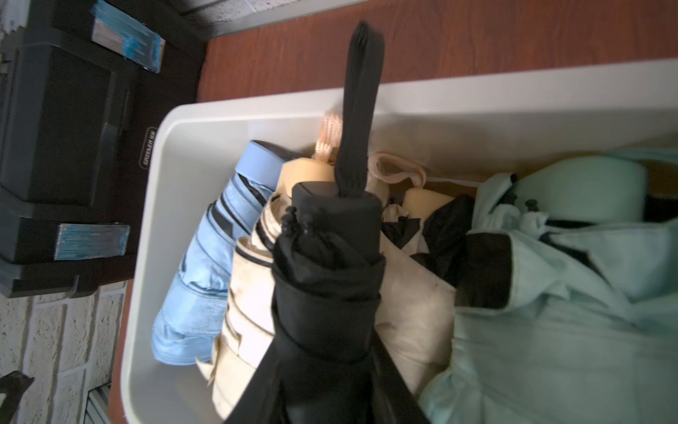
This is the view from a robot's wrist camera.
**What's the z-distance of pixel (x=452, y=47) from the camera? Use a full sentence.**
The distance from the camera to pixel (x=452, y=47) is 0.213 meters.

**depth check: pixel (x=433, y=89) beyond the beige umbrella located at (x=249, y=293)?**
no

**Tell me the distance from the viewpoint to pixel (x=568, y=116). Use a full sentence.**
Pixel (x=568, y=116) sits 0.073 meters from the camera.

